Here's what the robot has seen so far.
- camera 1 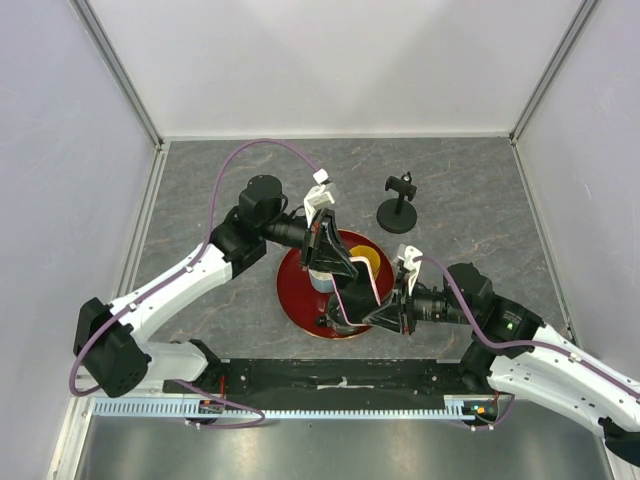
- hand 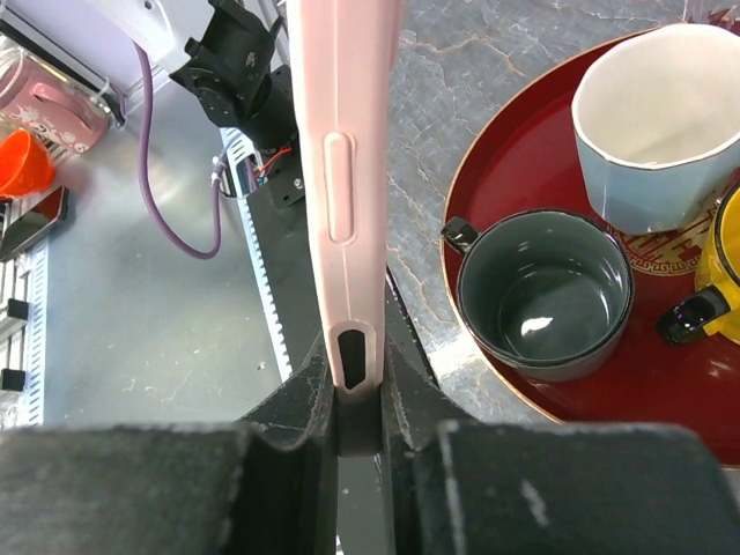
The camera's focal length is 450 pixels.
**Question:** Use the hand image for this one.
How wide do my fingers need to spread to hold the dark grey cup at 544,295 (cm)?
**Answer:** 9.1cm.

